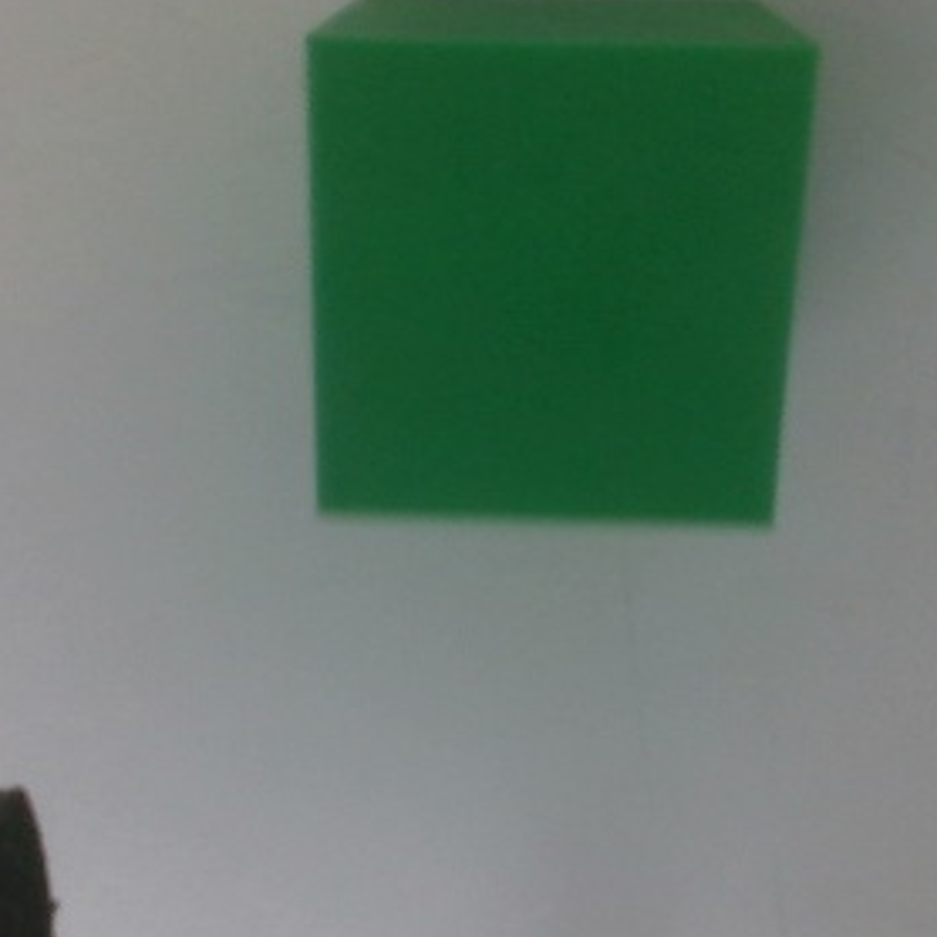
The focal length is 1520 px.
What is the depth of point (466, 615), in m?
0.223
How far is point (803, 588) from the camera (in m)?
0.219
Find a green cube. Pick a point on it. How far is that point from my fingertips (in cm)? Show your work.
Where the fingertips would meet: pixel (543, 880), depth ≈ 11.9 cm
Green cube: pixel (557, 264), depth ≈ 14.8 cm
Forward = object depth - fingertip depth = 14.8 - 11.9 = 2.9 cm
Right of the fingertips ≈ 0.2 cm
Down from the fingertips ≈ -5.3 cm
Distance = √(forward² + right² + down²) = √(2.9² + 0.2² + (-5.3)²) = 6.0 cm
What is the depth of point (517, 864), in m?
0.238
